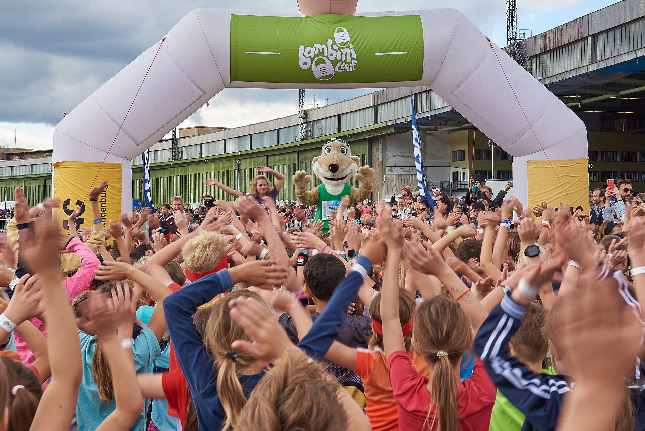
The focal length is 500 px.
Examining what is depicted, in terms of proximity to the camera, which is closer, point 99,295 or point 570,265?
point 99,295

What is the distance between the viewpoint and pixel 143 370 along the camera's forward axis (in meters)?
2.50

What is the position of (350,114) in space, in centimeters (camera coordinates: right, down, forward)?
(187, -663, 3312)

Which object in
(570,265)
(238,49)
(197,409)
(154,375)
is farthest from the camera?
(238,49)

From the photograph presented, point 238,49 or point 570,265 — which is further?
point 238,49

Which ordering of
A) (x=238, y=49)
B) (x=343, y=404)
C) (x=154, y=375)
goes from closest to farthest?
(x=343, y=404) → (x=154, y=375) → (x=238, y=49)

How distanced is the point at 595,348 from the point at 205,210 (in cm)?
1405

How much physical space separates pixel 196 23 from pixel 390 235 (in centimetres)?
706

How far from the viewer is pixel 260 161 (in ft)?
131

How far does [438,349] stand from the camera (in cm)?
190

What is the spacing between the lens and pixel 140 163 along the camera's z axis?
4888cm

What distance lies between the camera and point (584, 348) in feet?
3.04

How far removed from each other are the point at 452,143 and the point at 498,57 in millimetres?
23655

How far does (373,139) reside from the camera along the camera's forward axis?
31.3m

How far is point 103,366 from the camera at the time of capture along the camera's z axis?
218cm

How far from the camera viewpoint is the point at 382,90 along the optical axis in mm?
29531

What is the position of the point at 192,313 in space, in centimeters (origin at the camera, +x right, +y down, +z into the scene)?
(-45, 34, 175)

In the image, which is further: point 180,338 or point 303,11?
point 303,11

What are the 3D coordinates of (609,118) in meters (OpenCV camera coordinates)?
(16.08, -5.41, 28.25)

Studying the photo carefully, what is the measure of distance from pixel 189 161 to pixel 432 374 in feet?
149

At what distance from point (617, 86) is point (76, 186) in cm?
1952

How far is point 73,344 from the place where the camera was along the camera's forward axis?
1502mm

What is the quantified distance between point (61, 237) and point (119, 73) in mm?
7479
